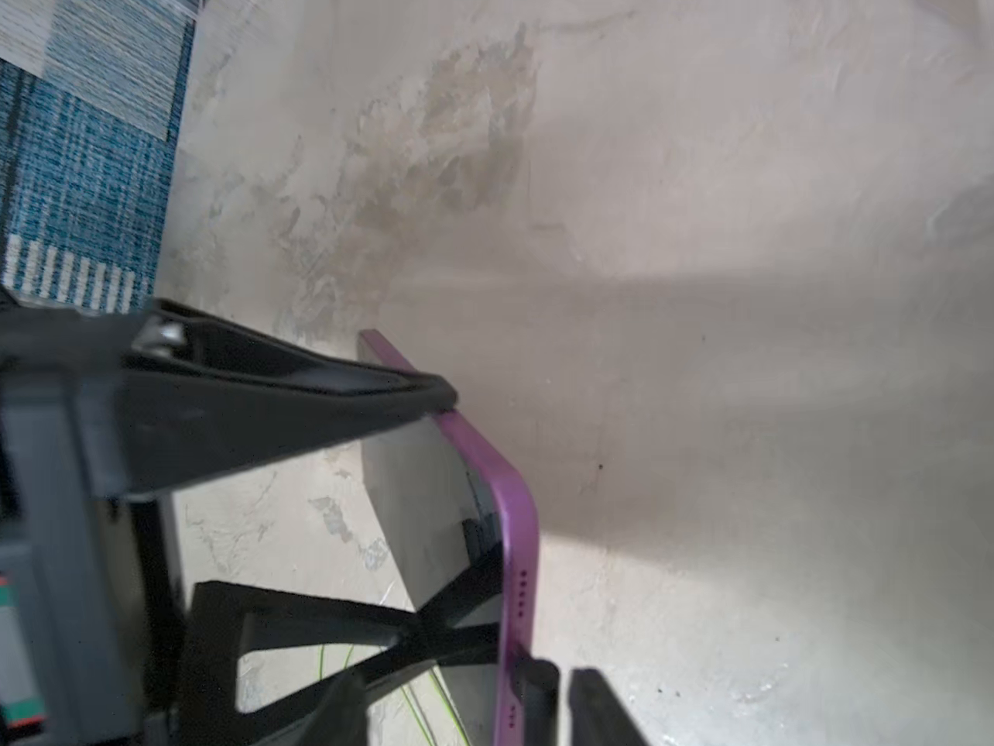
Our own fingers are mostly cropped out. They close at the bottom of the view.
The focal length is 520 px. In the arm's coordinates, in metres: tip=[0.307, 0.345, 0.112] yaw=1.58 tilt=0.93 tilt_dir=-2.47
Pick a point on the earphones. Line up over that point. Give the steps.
Earphones: at (540, 725)
Going straight down, the gripper lands at: (519, 689)
Error right in the picture ≈ 0.002 m
Error up in the picture ≈ -0.007 m
Picture right, in the arm's axes = (cos(yaw), sin(yaw)) = (cos(1.58), sin(1.58)) = (-0.009, 1.000)
Picture up, in the arm's axes = (-sin(yaw), cos(yaw)) = (-1.000, -0.009)
Move = error right × picture right + error up × picture up = 0.002 × (-0.009, 1.000) + (-0.007) × (-1.000, -0.009) = (0.007, 0.002) m
New position = tip + move = (0.307, 0.345) + (0.007, 0.002) = (0.314, 0.347) m
Distance to move = √(0.007² + 0.002²) = 0.007 m
Lined up already (within 0.02 m)? 0.007 < 0.02, so yes
